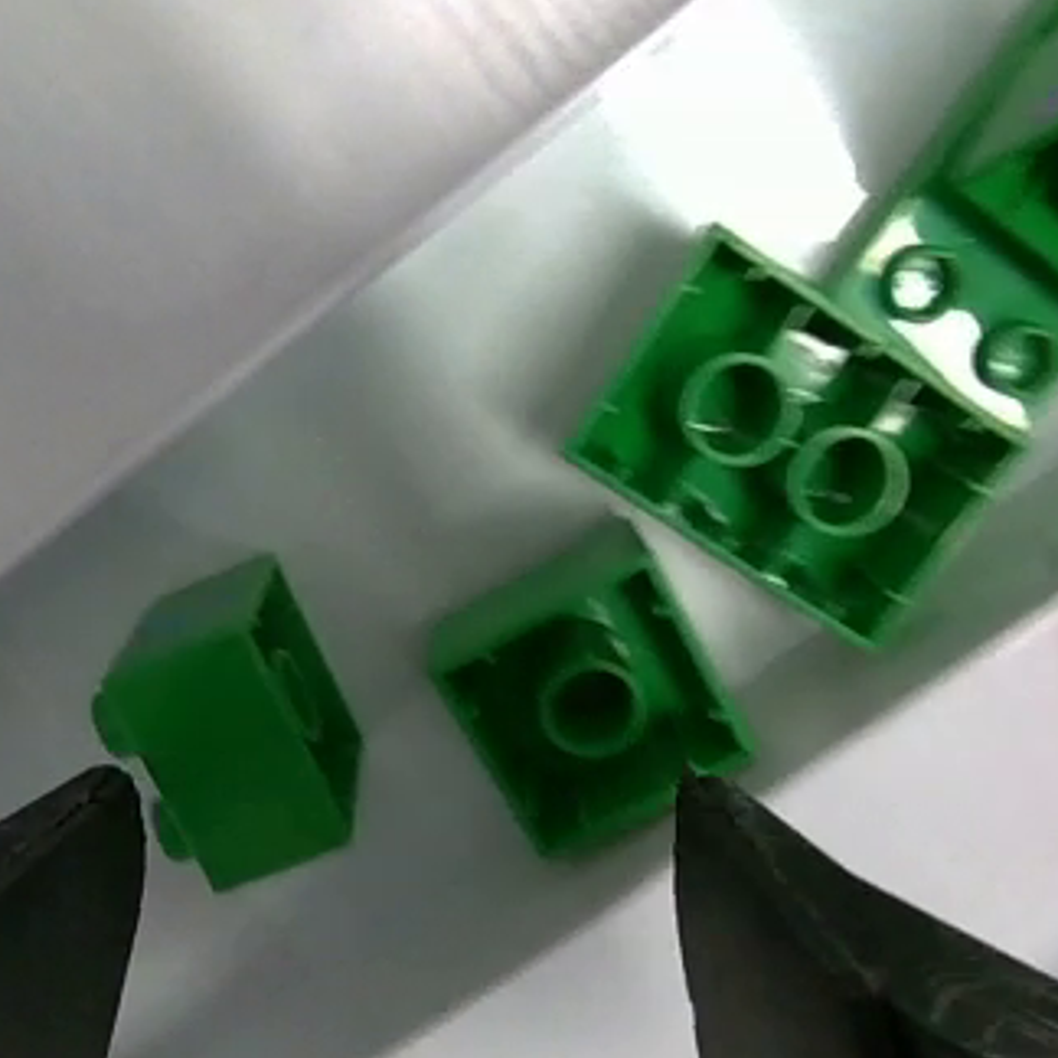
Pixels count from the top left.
Suppose a coordinate system puts the green lego at (579,680) at a higher x than the small green brick at (788,442). Toward which image side, left or right, does x increase?
left
After turning the picture upside down, would the green lego at (579,680) end up nearer the top edge than the small green brick at (788,442)?
yes
From the camera's view, the small green brick at (788,442) is on which side of the green lego at (579,680): left or right?
right
